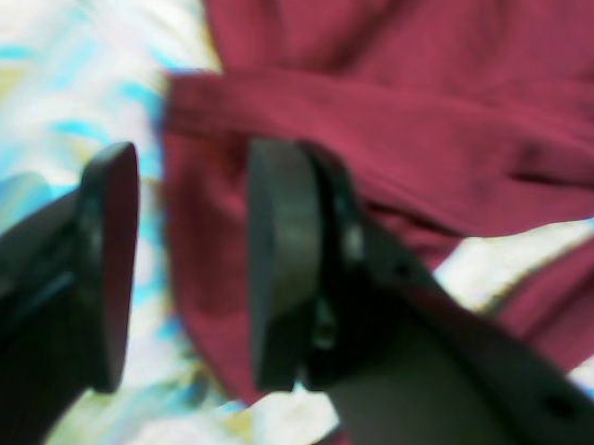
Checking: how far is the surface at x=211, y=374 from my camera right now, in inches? ~8.4 inches
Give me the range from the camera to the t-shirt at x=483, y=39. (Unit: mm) ~270 millimeters
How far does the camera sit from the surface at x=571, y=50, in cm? ~30.1 centimeters
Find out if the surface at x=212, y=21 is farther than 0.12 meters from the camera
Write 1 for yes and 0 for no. 1
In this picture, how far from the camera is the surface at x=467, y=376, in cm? ~6.8 centimeters
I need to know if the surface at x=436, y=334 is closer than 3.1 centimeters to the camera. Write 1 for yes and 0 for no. 0
